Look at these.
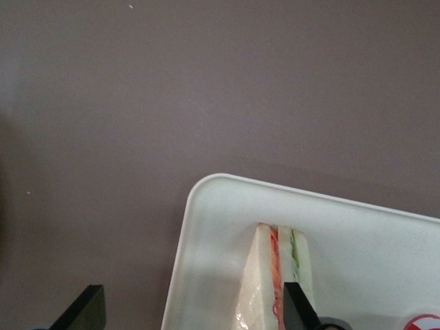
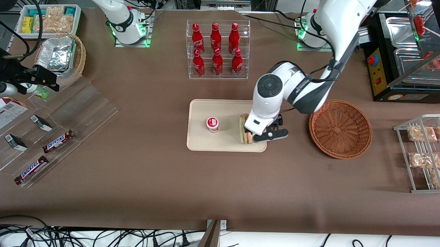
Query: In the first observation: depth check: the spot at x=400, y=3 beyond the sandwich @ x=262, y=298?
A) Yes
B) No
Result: A
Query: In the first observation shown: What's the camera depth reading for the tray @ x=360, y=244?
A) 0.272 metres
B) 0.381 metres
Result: A
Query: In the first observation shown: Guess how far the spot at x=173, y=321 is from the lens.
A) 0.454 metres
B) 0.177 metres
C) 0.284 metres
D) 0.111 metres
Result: C
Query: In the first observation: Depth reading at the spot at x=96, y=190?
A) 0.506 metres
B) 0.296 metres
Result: B
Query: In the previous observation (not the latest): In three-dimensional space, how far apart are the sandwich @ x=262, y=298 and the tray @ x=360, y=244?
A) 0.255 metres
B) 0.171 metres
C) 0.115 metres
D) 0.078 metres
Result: C
